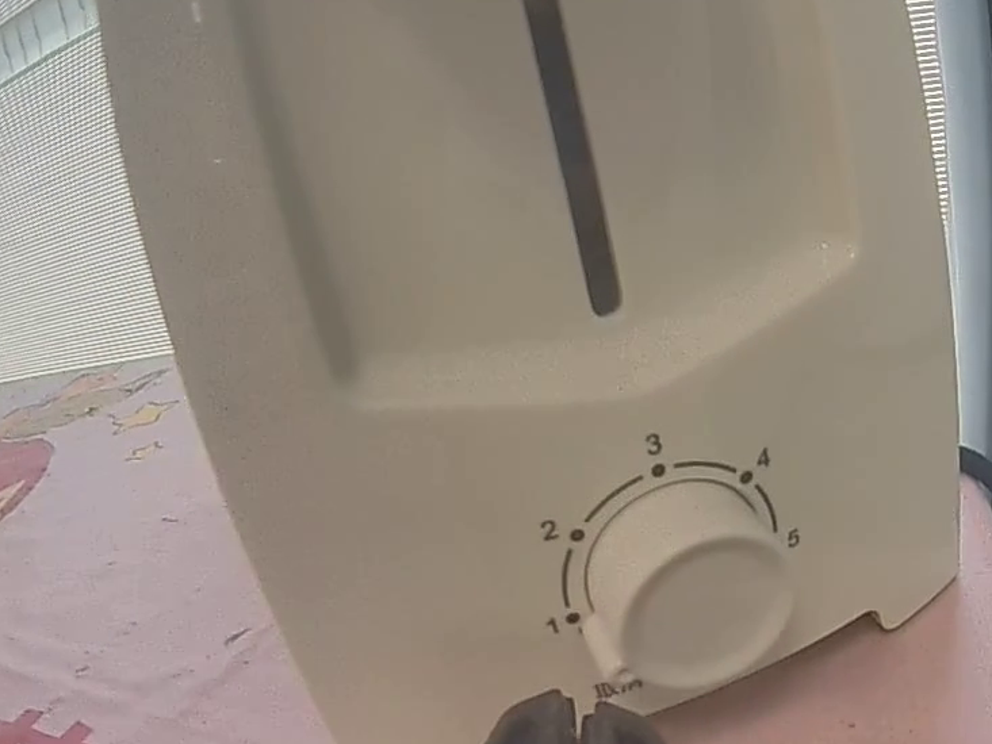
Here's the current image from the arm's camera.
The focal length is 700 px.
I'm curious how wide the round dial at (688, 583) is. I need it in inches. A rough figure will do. 1 in
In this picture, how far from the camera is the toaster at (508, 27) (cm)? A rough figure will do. 8 cm
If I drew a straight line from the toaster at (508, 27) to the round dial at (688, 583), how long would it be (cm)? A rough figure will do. 8 cm
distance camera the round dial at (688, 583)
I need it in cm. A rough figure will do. 9 cm
